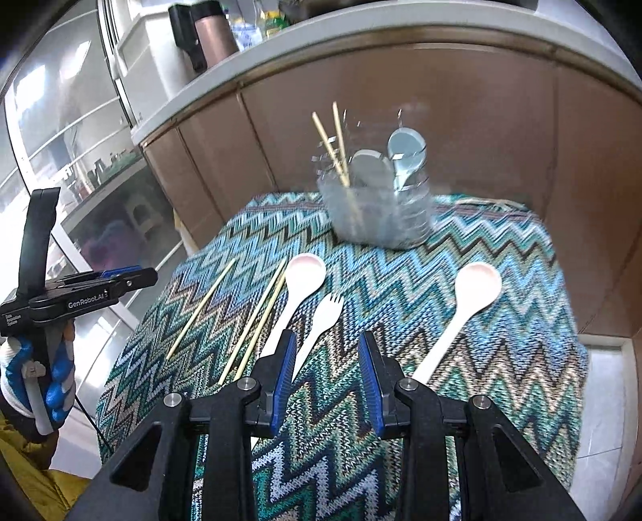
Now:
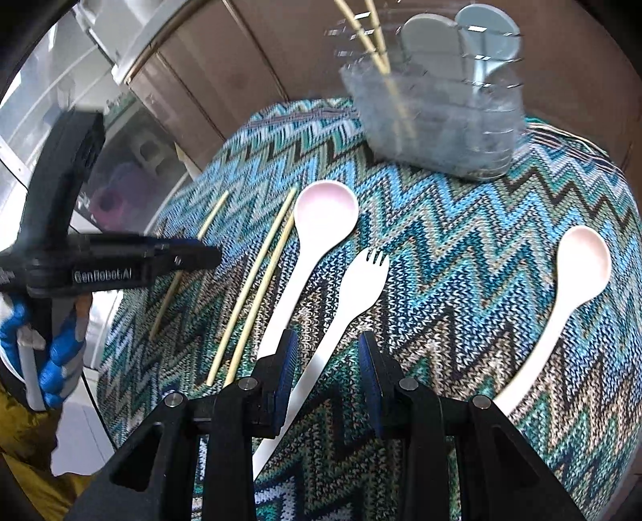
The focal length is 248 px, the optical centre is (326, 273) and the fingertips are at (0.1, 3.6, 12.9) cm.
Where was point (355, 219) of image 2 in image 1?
[323, 278]
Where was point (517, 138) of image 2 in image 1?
[439, 215]
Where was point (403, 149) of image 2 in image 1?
[356, 233]
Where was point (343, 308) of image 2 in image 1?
[315, 327]
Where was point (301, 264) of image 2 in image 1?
[289, 305]
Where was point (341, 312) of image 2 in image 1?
[314, 330]
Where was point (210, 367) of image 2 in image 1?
[221, 373]
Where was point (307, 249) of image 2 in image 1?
[293, 295]
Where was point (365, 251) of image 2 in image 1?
[329, 295]
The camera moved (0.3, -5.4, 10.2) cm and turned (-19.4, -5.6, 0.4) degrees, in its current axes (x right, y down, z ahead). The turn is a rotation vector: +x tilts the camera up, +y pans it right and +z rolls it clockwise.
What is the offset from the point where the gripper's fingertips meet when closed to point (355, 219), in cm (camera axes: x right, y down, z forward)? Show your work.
In image 1: (323, 278)
Lens distortion: small
Without the rotation = (323, 278) rotated by (19.4, 5.6, -0.4) degrees = (348, 191)
Shift in y = 191 - 219 = -28 px
Pixels from centre = 191 - 273 = -82 px
Depth = (focal length * move down - pixels from centre * move ahead) / shift = (248 * (-5.4) - (-82) * 10.2) / (-28) = (-1339.2 - (-836.4)) / (-28) = -502.8 / (-28) = 18.0 cm
Right of the camera = (x - centre x) * depth / focal length = (355 - 326) * 18.0 / 248 = 2.1 cm
Down from the camera = (y - centre y) * depth / focal length = (219 - 273) * 18.0 / 248 = -3.9 cm
From the fingertips = (right, down, depth) - fingertips = (2.1, -3.9, 18.0) - (0.1, 3.6, 12.9) = (2.0, -7.5, 5.1) cm
Would closing now pinch that exact spot? no
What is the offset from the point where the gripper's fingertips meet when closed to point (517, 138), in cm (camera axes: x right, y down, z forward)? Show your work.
In image 1: (439, 215)
Lens distortion: too large to triangulate
Estimated depth ≈ 12.8 cm
Right of the camera ≈ 14.8 cm
Down from the camera ≈ -10.5 cm
From the fingertips = (right, down, depth) - fingertips = (14.8, -10.5, 12.8) - (0.1, 3.6, 12.9) = (14.7, -14.1, -0.1) cm
Would closing now pinch that exact spot? no
